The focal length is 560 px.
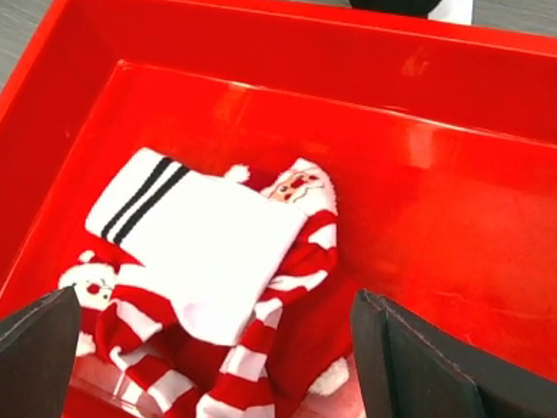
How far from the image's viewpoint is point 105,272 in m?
0.372

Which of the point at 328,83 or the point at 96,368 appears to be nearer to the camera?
the point at 96,368

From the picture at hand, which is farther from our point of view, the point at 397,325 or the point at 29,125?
the point at 29,125

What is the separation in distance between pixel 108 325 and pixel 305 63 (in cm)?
21.6

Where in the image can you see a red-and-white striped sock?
(238, 400)

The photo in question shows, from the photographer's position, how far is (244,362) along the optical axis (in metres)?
0.272

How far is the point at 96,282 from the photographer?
0.369 meters

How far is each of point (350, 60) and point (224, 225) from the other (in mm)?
139

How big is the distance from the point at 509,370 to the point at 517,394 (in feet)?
0.041

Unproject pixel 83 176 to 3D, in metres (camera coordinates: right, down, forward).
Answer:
(-0.151, -0.025, 0.425)

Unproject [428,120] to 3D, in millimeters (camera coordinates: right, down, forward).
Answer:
(101, -59, 394)

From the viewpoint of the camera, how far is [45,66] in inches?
15.50

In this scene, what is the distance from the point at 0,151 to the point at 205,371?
20.7 centimetres

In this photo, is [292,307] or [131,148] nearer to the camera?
[292,307]

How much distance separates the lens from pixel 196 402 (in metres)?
0.284

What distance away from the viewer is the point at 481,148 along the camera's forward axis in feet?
1.245

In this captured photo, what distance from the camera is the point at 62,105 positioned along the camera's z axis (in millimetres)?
417

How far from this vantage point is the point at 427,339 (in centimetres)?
10.9
